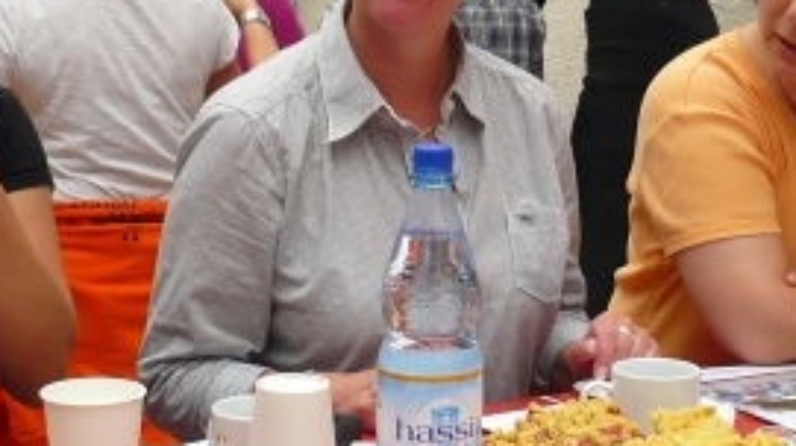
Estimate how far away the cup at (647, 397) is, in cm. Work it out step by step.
Endpoints: (608, 394), (701, 394)
Actual span: about 8.6 cm
Span in pixels = 701 - 608 = 93 px
Focal length: about 2080 px
Depth = focal length * actual span / span in pixels = 2080 * 8.6 / 93 = 192.3 cm
